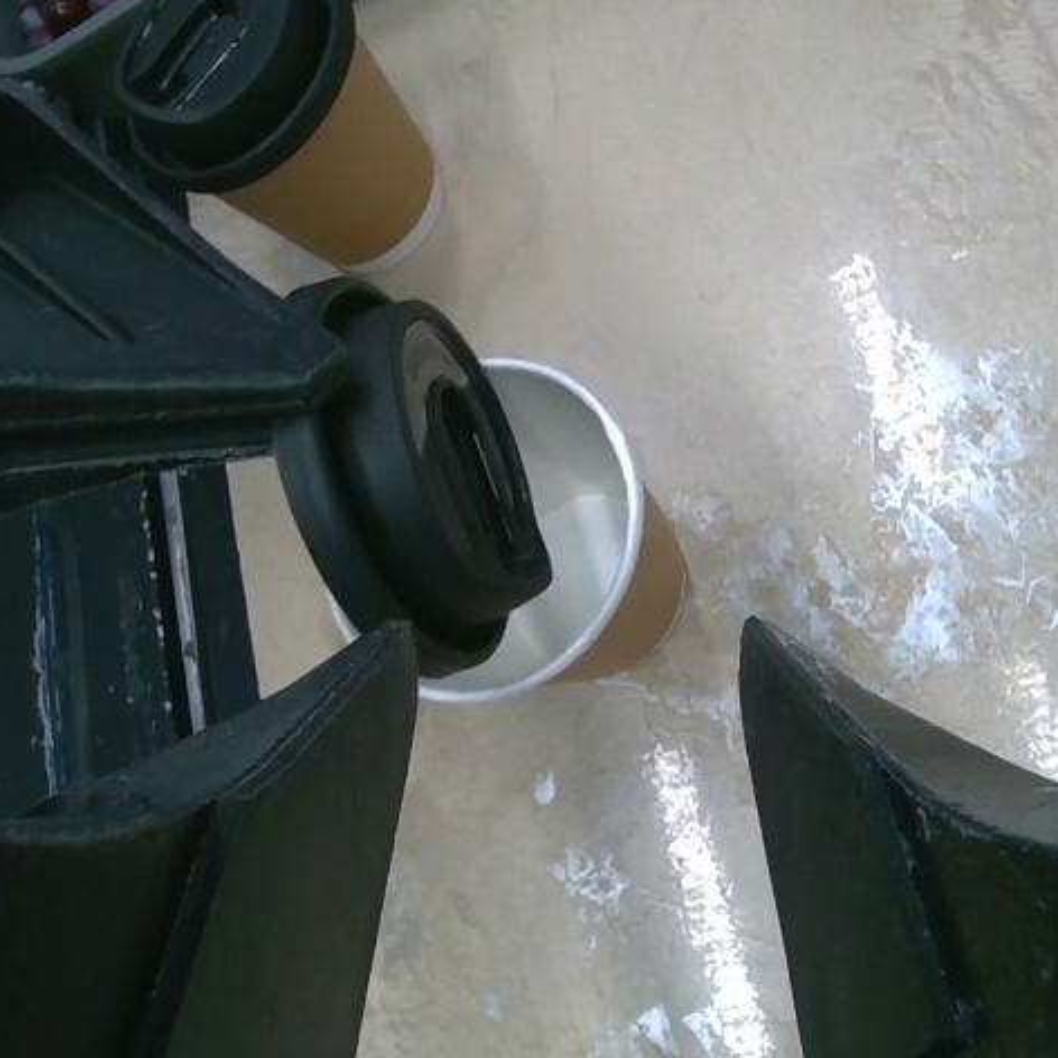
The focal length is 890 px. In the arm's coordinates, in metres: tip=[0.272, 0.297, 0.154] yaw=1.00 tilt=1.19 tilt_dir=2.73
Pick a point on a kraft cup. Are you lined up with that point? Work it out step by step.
Kraft cup: pixel (613, 604)
Spot straight below the gripper: (736, 709)
Error right in the image ≈ -0.011 m
Error up in the image ≈ 0.018 m
Image right, in the arm's axes = (cos(yaw), sin(yaw)) = (cos(1.00), sin(1.00)) = (0.540, 0.841)
Image up, in the arm's axes = (-sin(yaw), cos(yaw)) = (-0.841, 0.540)
Move = error right * image right + error up * image up = -0.011 * (0.540, 0.841) + 0.018 * (-0.841, 0.540) = (-0.021, 0.000) m
Goal = tip + move = (0.272, 0.297) + (-0.021, 0.000) = (0.251, 0.297) m
Length of the move = sqrt((-0.021)^2 + 0.000^2) = 0.021 m
Lined up (within 0.02 m)? 0.021 >= 0.02, so no
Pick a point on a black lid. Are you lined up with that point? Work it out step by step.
Black lid: pixel (234, 70)
Spot straight below the gripper: (736, 709)
Error right in the image ≈ -0.127 m
Error up in the image ≈ 0.191 m
Image right, in the arm's axes = (cos(yaw), sin(yaw)) = (cos(1.00), sin(1.00)) = (0.540, 0.841)
Image up, in the arm's axes = (-sin(yaw), cos(yaw)) = (-0.841, 0.540)
Move = error right * image right + error up * image up = -0.127 * (0.540, 0.841) + 0.191 * (-0.841, 0.540) = (-0.229, -0.004) m
Goal = tip + move = (0.272, 0.297) + (-0.229, -0.004) = (0.043, 0.293) m
Length of the move = sqrt((-0.229)^2 + (-0.004)^2) = 0.229 m
Lined up (within 0.02 m)? 0.229 >= 0.02, so no
